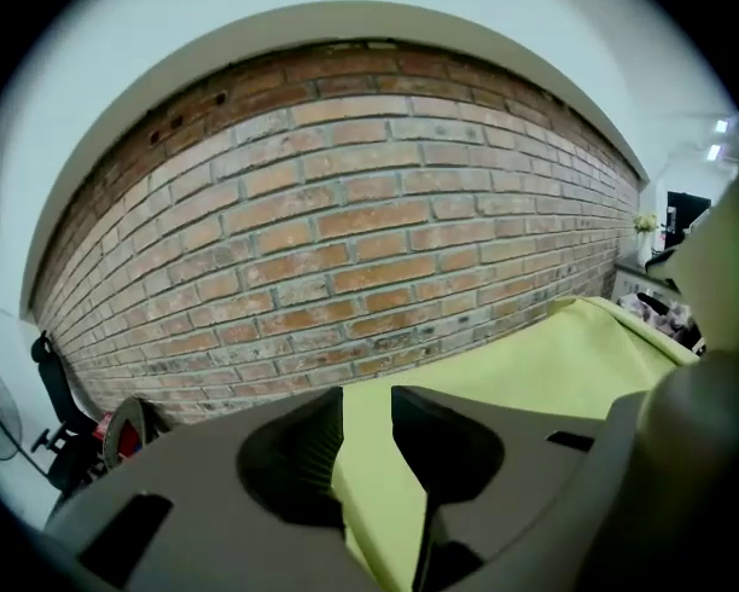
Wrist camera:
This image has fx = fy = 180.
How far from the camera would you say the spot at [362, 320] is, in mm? 409 millimetres.
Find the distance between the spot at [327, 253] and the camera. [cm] 34.8 centimetres.
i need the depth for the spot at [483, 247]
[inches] 15.9 inches.
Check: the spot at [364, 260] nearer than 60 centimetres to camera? Yes.
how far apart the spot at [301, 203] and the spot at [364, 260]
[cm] 16.4 centimetres.
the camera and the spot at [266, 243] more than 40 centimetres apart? No.
